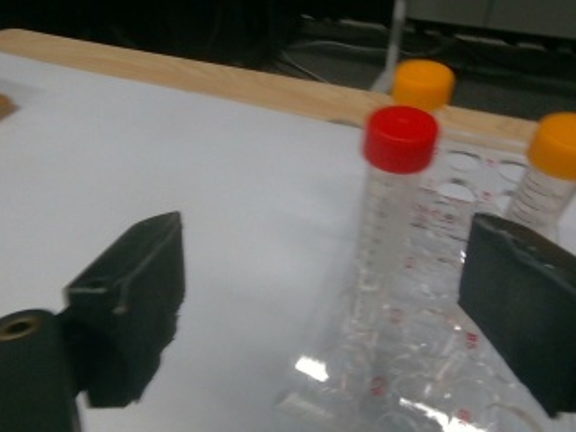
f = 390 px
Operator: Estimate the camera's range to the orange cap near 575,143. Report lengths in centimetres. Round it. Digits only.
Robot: 11
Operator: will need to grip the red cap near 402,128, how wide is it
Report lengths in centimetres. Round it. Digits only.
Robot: 2
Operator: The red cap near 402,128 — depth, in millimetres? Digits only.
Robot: 108
